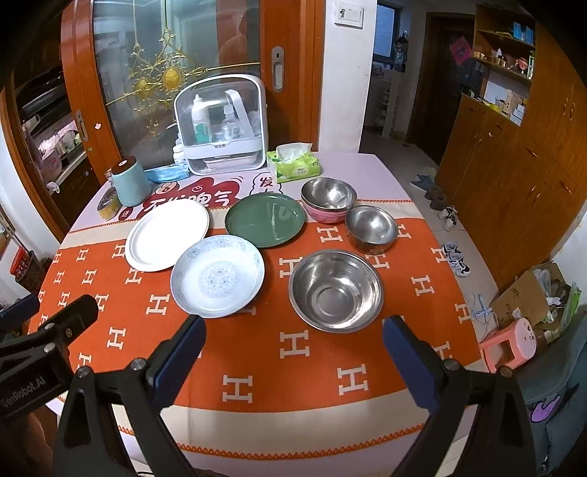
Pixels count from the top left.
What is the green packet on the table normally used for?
Dispensing tissues or wipes

Looking at this photo, is the spot at pixel (393, 99) farther from the camera than the patterned plate at pixel (218, 275)? Return a boolean.
true

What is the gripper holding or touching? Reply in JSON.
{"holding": null, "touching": null}

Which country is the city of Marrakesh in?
Morocco

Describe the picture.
Black gripper arms reach in over a table with an orange and cream patterned cloth, set with plates and metal bowls, in a room with wooden cabinets.

In terms of depth, which comes first from the camera: the large steel bowl at pixel (336, 289) or the desk at pixel (293, 371)?
Looks like the desk.

From the desk at pixel (293, 371), how far is the large steel bowl at pixel (336, 289) in cm?
About 16.1 centimetres.

